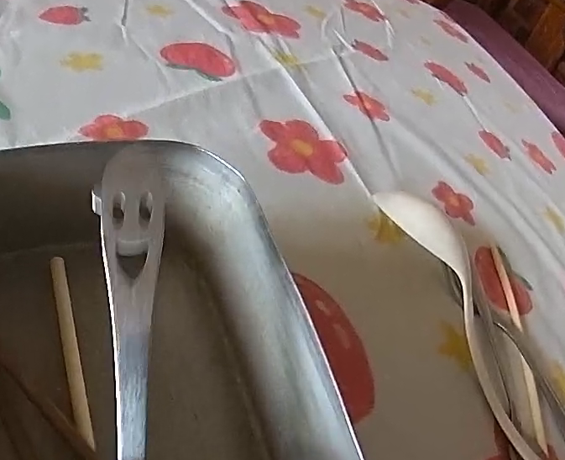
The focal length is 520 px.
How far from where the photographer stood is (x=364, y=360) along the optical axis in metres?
0.22

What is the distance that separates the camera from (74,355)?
0.541 ft

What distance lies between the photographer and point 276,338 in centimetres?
16.5

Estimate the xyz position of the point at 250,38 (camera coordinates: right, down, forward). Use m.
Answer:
(-0.016, -0.150, 0.386)

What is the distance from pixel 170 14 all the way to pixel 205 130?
15.2 cm

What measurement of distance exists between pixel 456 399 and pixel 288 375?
0.364 ft

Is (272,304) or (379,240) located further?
(379,240)

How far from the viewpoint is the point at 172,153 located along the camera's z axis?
0.587ft

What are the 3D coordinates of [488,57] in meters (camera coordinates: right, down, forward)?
(0.289, -0.242, 0.641)

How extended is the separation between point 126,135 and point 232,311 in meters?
0.12

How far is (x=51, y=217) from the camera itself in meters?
0.18

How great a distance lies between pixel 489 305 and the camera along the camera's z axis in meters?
0.28

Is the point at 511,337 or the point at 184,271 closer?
the point at 184,271

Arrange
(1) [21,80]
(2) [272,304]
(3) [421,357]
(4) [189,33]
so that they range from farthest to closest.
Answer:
(4) [189,33] → (1) [21,80] → (3) [421,357] → (2) [272,304]

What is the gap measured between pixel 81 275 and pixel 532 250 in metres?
0.31

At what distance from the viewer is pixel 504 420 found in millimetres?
226

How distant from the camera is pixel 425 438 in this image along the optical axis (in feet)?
0.67

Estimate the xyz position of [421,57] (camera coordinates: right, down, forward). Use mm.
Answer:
(152, -182, 509)

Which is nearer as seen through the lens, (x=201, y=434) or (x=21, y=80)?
(x=201, y=434)

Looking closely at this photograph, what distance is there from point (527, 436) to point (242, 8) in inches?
14.86

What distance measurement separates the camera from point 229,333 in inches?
7.72

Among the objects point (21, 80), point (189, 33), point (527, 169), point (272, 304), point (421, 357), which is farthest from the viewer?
point (527, 169)

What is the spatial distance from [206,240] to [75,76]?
153 mm
